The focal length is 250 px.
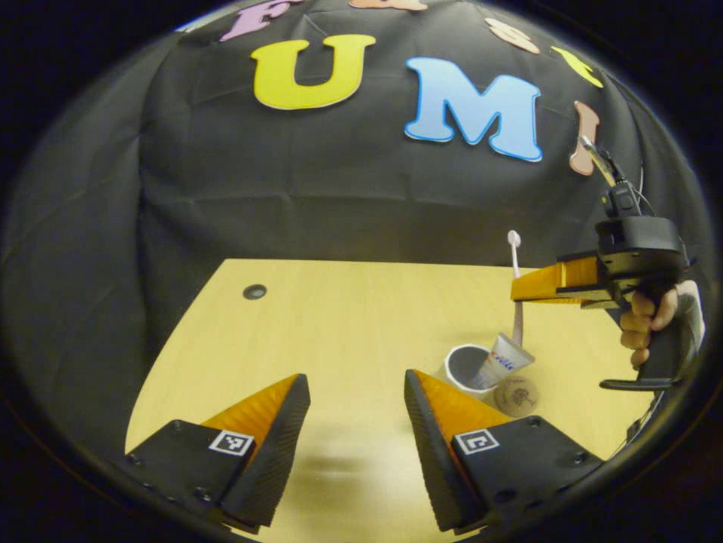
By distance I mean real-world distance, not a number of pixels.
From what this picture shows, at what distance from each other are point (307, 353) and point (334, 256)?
1.064 feet

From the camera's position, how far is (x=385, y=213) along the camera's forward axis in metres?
0.569

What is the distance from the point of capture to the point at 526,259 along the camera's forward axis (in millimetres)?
630

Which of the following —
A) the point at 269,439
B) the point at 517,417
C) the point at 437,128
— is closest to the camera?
the point at 269,439

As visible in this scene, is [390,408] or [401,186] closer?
[390,408]

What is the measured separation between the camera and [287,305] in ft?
1.599

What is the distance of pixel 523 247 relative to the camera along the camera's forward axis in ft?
2.030

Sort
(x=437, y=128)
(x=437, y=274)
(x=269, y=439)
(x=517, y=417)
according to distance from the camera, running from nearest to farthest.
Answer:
(x=269, y=439)
(x=517, y=417)
(x=437, y=128)
(x=437, y=274)

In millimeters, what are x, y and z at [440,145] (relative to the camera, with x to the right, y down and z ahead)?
(190, -335, 476)

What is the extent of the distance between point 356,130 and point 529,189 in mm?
501

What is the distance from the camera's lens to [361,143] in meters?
0.471

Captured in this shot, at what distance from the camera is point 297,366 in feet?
1.157

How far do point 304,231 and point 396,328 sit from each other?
1.145ft

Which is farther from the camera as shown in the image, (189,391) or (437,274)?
(437,274)

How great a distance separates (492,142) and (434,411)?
2.108ft

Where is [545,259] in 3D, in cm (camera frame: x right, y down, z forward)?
(57.7, -4.8, 59.3)

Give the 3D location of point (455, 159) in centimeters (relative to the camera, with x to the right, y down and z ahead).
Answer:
(22.9, -30.8, 49.5)

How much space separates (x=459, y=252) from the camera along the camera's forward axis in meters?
0.627

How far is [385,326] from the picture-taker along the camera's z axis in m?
0.445

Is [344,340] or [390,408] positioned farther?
[344,340]

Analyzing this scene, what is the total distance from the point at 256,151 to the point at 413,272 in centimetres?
52.0

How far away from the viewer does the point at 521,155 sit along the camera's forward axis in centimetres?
46.6

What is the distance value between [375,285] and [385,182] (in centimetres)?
27.6
